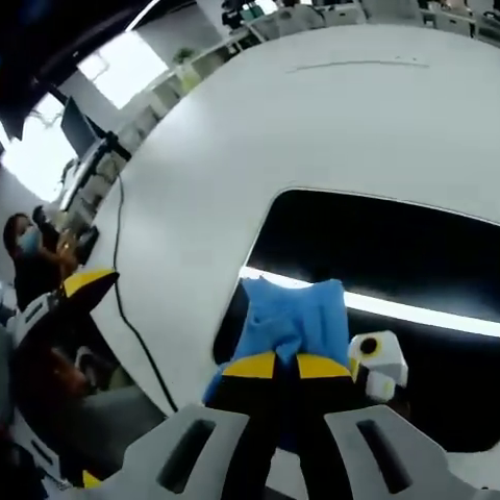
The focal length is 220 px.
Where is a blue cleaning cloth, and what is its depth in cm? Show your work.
Pixel: (290, 322)
Edge pixels: (246, 319), (346, 323)
Size in pixels = sqrt((346 - 246)^2 + (323 - 319)^2) = 100 px
True size: about 5.6 cm
Depth = focal length * true size / size in pixels = 220 * 5.6 / 100 = 12.3 cm
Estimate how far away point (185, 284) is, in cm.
20.2
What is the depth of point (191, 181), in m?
0.28
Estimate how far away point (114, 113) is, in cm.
274.9
